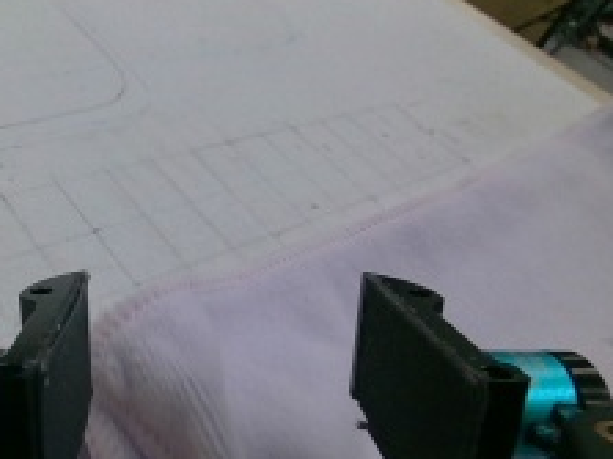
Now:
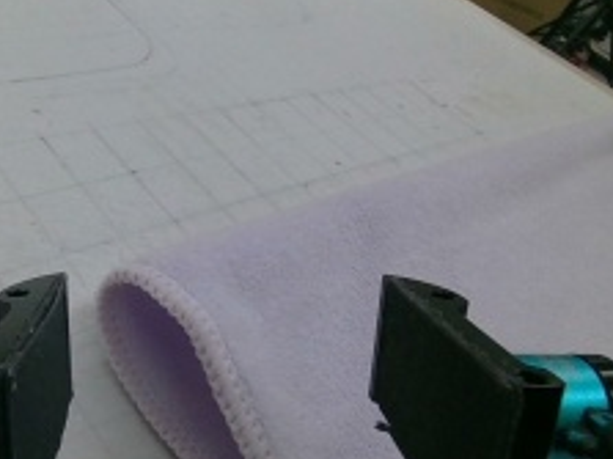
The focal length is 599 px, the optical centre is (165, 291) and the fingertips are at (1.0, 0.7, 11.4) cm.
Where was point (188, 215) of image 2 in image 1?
[150, 278]
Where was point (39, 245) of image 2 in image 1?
out of view
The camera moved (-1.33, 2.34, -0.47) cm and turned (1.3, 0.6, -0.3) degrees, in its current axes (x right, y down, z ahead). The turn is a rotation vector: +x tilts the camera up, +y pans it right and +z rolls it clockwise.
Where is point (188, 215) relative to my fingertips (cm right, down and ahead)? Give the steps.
Same point in image 1: (150, 278)
Lens distortion: small
Corrected for the turn = (150, 278) rotated by (-1.3, -0.6, 0.3) degrees = (144, 291)
Shift in y = 291 - 215 = 76 px
Pixels from centre = 291 - 291 = 0 px
Depth = (focal length × move down - pixels from centre × move ahead) / shift = (599 × 2.34 - 0 × (-0.47)) / 76 = (1401.66 - 0) / 76 = 1401.66 / 76 = 18.4 cm
Right of the camera = (x - centre x) × depth / focal length = (188 - 165) × 18.4 / 599 = 0.7 cm
Down from the camera = (y - centre y) × depth / focal length = (215 - 291) × 18.4 / 599 = -2.3 cm
From the fingertips = (right, down, depth) - fingertips = (0.7, -2.3, 18.4) - (1.0, 0.7, 11.4) = (-0.3, -3.0, 7.0) cm
If I closed now, would that point be between the fingertips? no
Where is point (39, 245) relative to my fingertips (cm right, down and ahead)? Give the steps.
Same point in image 1: out of view, so can't triangulate
Depth ≈ 15.9 cm
Right of the camera = (x - centre x) × depth / focal length = (39 - 165) × 15.9 / 599 = -3.3 cm
Down from the camera = (y - centre y) × depth / focal length = (245 - 291) × 15.9 / 599 = -1.2 cm
From the fingertips = (right, down, depth) - fingertips = (-3.3, -1.2, 15.9) - (1.0, 0.7, 11.4) = (-4.3, -1.9, 4.5) cm
If I closed now, would that point be between the fingertips? no
